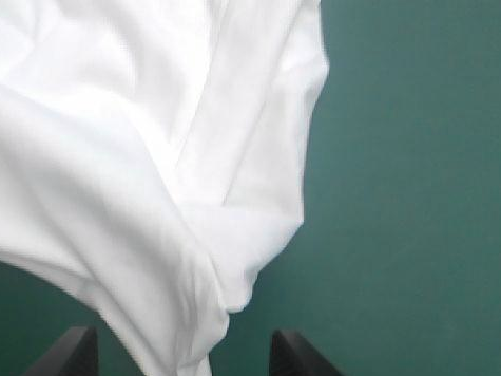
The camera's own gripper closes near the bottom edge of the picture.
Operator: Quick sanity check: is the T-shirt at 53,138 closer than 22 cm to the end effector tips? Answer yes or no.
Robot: Yes
